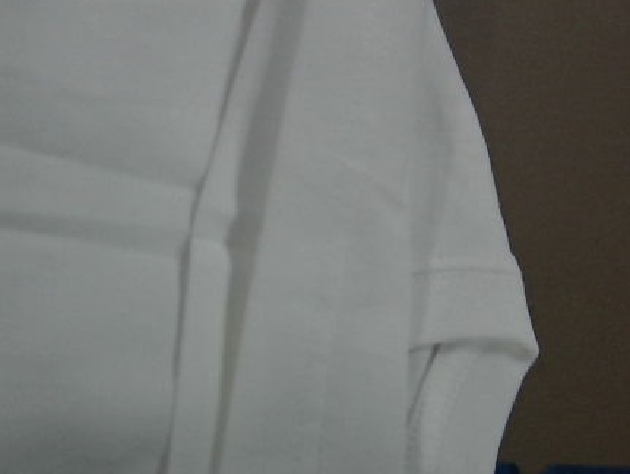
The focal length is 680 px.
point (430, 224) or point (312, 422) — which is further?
point (430, 224)

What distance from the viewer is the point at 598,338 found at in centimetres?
20.4

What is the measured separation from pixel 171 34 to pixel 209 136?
0.097ft

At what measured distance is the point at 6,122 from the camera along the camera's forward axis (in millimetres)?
159

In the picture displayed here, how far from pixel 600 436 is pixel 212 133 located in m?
0.14

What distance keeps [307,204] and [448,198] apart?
4.4 centimetres

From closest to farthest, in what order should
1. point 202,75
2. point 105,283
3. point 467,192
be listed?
point 105,283 < point 202,75 < point 467,192

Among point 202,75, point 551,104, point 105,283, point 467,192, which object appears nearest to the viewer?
point 105,283

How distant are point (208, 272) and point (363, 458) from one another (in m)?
0.06

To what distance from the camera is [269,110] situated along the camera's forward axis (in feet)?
0.61

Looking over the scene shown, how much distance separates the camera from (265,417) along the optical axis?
16.0 centimetres

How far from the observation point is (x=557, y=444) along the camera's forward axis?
0.622ft

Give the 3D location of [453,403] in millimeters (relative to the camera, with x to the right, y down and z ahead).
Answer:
(37, 45, 181)

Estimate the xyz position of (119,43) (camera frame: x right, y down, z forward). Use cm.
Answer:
(-5.0, -5.0, 17.4)

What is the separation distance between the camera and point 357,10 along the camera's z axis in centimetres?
20.4

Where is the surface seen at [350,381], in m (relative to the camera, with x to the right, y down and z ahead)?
(0.009, 0.037, 0.171)

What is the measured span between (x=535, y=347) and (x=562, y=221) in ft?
0.14

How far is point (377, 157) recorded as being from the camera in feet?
0.64

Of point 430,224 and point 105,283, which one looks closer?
point 105,283

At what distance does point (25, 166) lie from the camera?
15.8cm

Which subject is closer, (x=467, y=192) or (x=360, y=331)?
(x=360, y=331)

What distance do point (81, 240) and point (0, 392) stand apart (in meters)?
0.04

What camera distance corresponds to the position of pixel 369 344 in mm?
176
